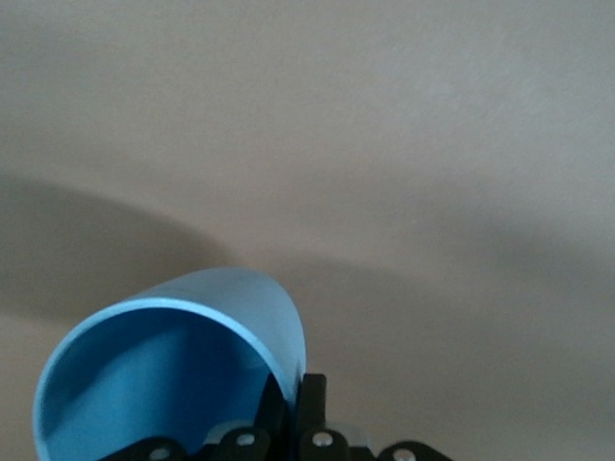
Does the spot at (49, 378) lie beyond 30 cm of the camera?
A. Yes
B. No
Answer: B
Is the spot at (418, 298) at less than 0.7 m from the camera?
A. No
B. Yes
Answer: B
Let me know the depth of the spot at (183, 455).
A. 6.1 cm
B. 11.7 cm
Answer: B
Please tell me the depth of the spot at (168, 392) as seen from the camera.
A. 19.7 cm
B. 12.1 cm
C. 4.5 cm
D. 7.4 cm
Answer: A
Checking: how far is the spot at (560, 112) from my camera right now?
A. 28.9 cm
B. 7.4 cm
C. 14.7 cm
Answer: A
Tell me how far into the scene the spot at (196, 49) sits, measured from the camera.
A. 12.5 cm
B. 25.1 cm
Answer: B
